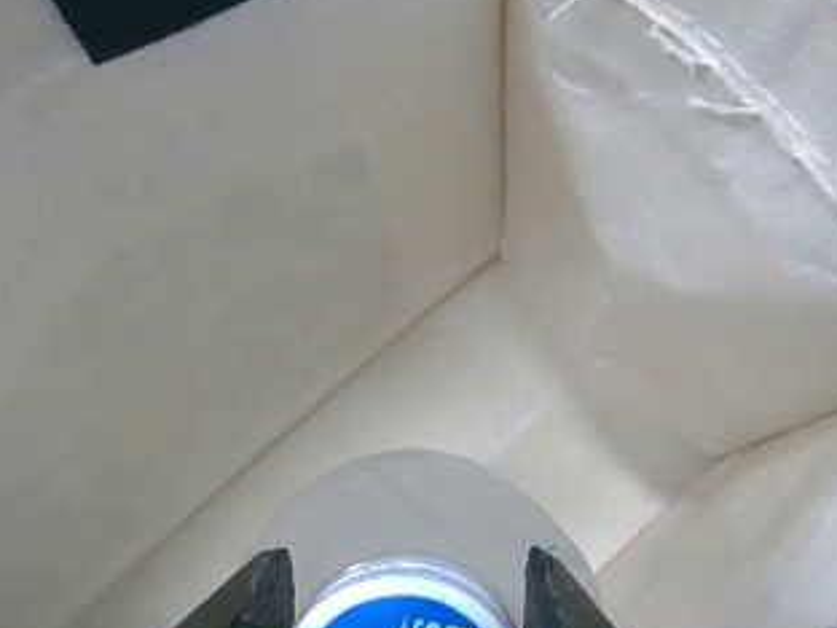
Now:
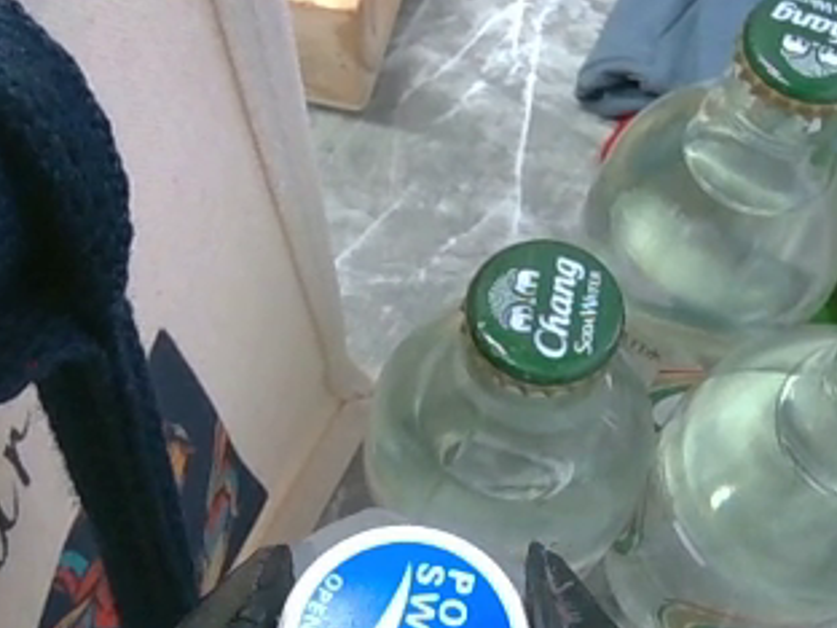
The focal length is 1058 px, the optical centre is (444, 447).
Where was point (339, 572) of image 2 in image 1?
moved
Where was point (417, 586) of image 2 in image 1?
moved
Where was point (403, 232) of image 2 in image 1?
hidden
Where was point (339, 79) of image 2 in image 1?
hidden
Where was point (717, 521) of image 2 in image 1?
out of view
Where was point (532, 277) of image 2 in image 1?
out of view
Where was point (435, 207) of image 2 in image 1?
out of view
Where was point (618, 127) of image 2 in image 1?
out of view
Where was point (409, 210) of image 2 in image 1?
out of view
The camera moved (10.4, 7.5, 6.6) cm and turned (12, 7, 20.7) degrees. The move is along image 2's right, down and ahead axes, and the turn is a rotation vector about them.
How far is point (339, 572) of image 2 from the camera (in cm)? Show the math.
In image 1: it moved, so can't triangulate
Depth ≈ 12.7 cm
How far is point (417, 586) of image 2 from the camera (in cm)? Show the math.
In image 1: it moved, so can't triangulate
Depth ≈ 12.6 cm
